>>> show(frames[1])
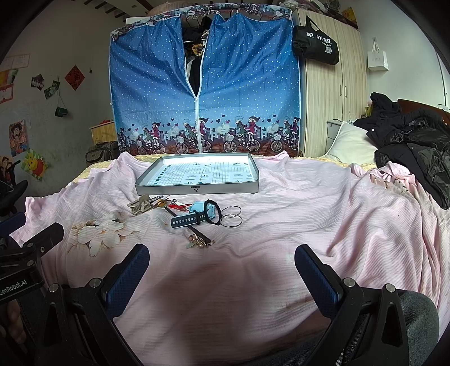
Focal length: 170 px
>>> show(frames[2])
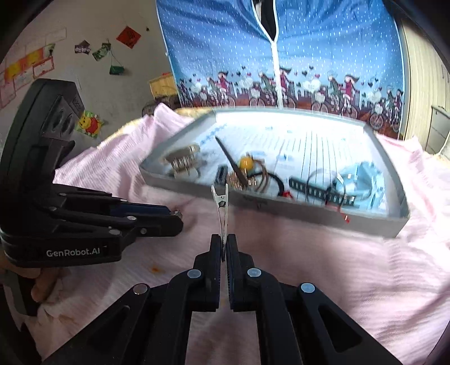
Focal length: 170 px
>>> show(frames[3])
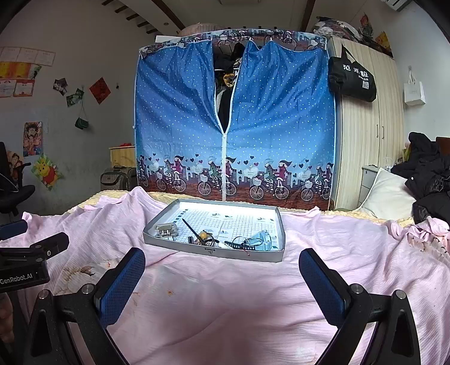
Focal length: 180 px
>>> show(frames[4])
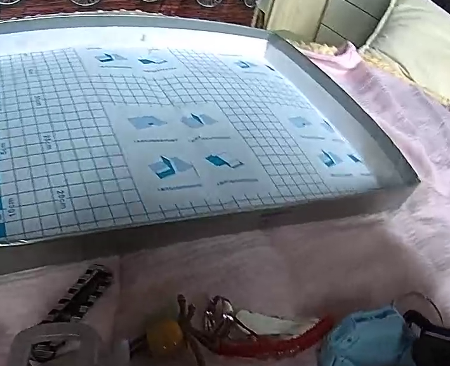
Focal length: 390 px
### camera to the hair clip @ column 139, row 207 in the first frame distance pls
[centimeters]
Roughly 37.5 cm.

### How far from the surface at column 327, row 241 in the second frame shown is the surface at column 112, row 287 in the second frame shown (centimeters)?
I get 17.8 cm.

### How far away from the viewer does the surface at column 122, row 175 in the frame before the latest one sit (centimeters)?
It's 139.7 cm away.

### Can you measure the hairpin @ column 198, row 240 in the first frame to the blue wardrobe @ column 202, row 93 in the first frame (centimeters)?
115.0 cm or so.

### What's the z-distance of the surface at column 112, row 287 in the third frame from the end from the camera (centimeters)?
Approximately 9.7 cm.

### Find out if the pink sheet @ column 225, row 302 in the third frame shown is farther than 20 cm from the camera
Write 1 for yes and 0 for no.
1

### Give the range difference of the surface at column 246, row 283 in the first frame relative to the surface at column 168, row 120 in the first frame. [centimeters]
Looks like -96.5 cm.

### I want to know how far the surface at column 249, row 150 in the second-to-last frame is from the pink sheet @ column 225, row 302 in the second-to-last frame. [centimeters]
It's about 103.4 cm.

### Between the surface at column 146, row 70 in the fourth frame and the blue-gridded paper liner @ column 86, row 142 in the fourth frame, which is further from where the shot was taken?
It would be the surface at column 146, row 70 in the fourth frame.

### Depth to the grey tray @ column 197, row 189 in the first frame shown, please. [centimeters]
The grey tray @ column 197, row 189 in the first frame shown sits about 44.2 cm away.

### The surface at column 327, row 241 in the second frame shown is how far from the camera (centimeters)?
About 12.7 cm from the camera.

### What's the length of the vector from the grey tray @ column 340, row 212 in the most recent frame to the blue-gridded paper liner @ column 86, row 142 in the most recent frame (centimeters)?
roughly 17.3 cm

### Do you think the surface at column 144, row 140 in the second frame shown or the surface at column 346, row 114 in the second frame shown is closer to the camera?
Looks like the surface at column 144, row 140 in the second frame shown.

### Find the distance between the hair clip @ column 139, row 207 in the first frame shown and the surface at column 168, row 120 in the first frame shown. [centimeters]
About 101.0 cm, straight-line.

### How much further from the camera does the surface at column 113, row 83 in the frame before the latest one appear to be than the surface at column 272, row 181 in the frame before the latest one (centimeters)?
100.2 cm.

